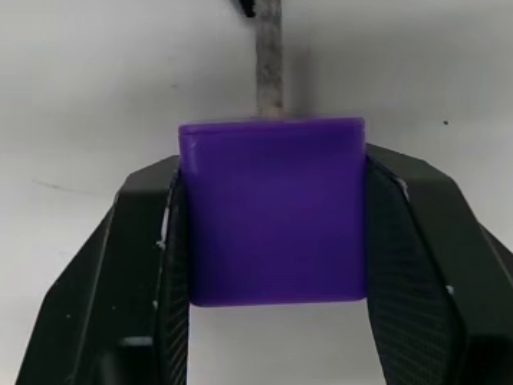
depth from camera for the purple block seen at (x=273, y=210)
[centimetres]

Approximately 8.5 centimetres

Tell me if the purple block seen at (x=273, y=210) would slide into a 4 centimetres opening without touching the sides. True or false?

True

